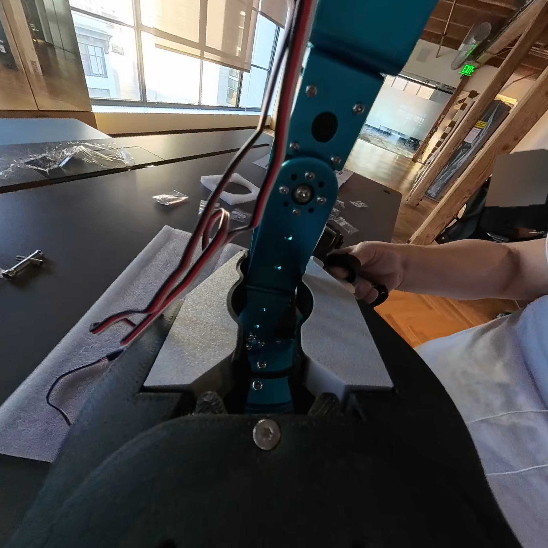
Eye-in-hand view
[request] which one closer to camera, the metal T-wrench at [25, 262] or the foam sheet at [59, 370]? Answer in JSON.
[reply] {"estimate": "foam sheet"}
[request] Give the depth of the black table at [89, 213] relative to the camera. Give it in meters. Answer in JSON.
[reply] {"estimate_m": 0.372}
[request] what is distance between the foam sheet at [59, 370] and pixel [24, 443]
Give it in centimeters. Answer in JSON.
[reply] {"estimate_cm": 5.4}
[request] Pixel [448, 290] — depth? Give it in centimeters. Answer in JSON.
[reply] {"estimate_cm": 32.8}
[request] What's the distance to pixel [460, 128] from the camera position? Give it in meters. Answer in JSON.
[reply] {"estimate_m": 3.747}
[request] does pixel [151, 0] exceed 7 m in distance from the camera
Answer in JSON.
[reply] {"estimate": false}
